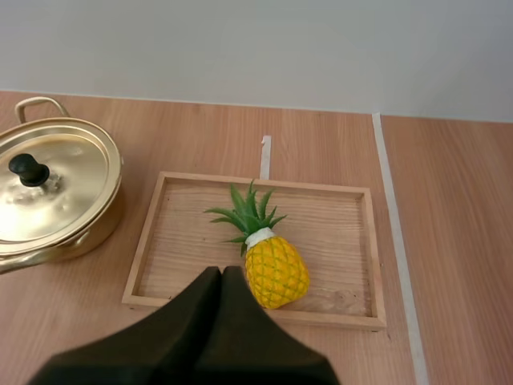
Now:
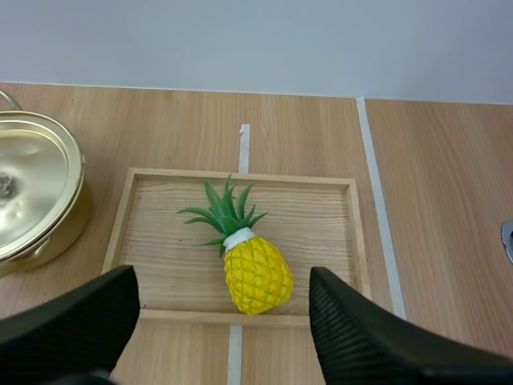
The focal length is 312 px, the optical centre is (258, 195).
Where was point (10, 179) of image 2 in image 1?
[58, 176]
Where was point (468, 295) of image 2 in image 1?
[480, 303]
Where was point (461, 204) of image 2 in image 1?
[473, 216]
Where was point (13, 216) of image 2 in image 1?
[60, 208]
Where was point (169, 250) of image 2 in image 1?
[194, 248]
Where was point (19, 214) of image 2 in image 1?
[65, 207]
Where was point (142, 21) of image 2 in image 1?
[178, 41]
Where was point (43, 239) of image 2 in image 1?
[84, 230]
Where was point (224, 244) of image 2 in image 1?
[245, 242]
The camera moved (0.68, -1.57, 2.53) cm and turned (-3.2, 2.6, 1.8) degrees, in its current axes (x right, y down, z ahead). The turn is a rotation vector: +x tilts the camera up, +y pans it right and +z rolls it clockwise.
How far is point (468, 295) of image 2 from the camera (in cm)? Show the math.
In image 1: (480, 303)
Lens distortion: small
Without the rotation = (480, 303) rotated by (3.2, -2.6, -1.8) degrees = (459, 274)
Disparity in y = 274 - 295 = -21 px
Pixels from centre = 274 - 195 = 79 px
Depth = (focal length * move down - pixels from centre * move ahead) / disparity = (312 * (-1.57) - 79 * 2.53) / (-21) = (-489.84 - 199.87) / (-21) = -689.71 / (-21) = 32.8 cm
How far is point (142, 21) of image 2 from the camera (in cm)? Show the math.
In image 1: (178, 41)
Lens distortion: small
Without the rotation = (178, 41) rotated by (3.2, -2.6, -1.8) degrees = (155, 19)
Disparity in x = 155 - 142 = 13 px
Pixels from centre = 155 - 258 = -103 px
Depth = (focal length * move right - pixels from centre * move ahead) / disparity = (312 * 0.68 - (-103) * 2.53) / 13 = (212.16 - (-260.59)) / 13 = 472.75 / 13 = 36.4 cm
